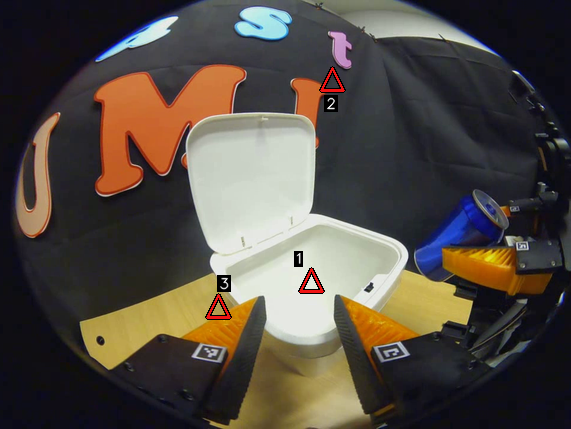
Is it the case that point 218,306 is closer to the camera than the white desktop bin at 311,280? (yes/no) No
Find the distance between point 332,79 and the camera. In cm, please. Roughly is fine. 54 cm
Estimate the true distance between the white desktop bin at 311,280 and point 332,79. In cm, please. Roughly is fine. 77 cm
